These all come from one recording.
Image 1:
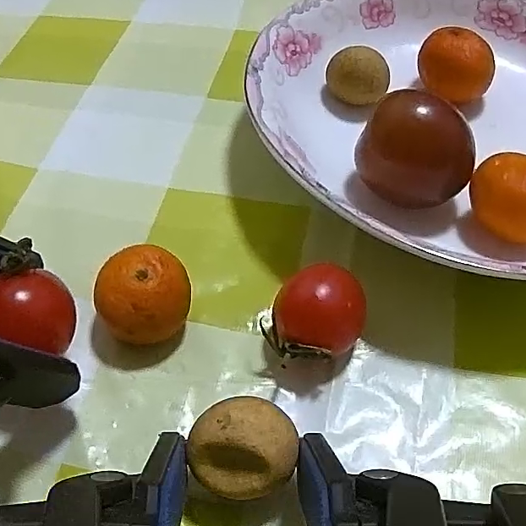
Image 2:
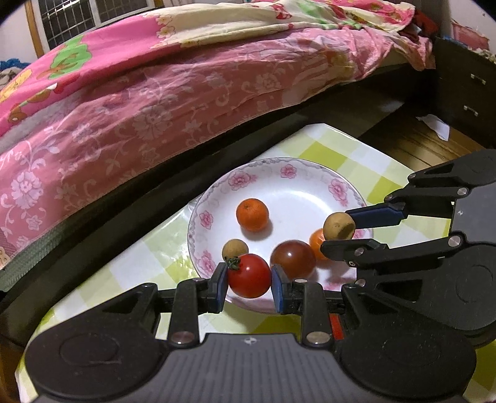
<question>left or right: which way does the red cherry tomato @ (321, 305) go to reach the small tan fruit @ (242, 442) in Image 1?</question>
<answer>Left.</answer>
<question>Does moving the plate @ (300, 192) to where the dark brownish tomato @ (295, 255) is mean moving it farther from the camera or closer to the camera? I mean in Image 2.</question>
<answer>Closer.</answer>
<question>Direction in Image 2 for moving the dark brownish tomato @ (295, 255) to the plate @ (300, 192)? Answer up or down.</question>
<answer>Up.</answer>
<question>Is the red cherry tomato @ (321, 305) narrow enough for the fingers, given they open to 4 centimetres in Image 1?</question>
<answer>Yes.</answer>
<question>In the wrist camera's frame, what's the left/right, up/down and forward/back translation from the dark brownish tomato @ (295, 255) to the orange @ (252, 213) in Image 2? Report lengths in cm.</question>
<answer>Left: 3.5 centimetres, up: 3.5 centimetres, forward: 4.6 centimetres.</answer>
